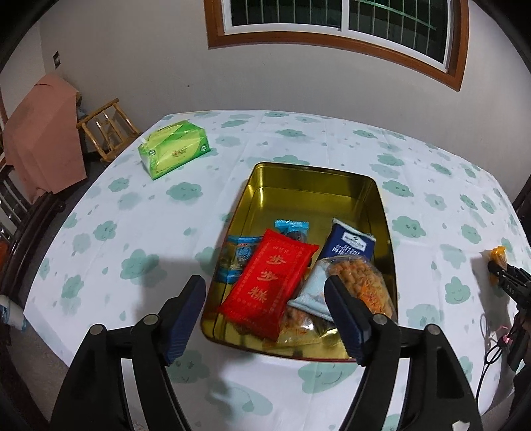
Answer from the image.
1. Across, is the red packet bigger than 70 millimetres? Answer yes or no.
no
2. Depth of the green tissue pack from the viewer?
about 346 millimetres
